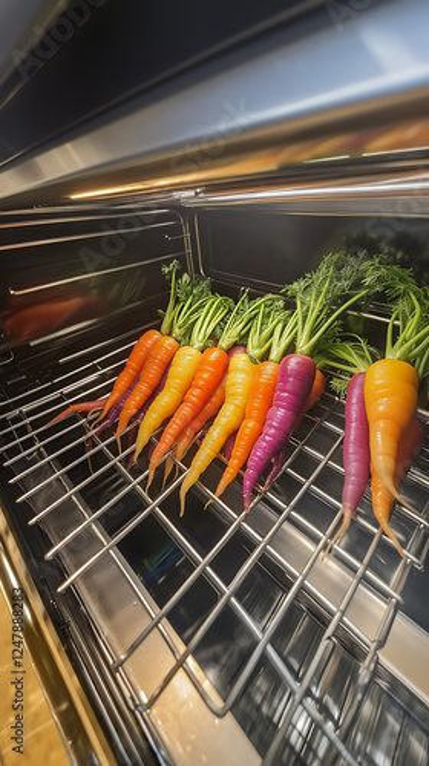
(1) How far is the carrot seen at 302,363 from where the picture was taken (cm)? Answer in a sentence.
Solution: I'd estimate 36.4 cm.
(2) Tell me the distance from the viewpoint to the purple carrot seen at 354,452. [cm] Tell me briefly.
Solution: Somewhere near 32.6 cm.
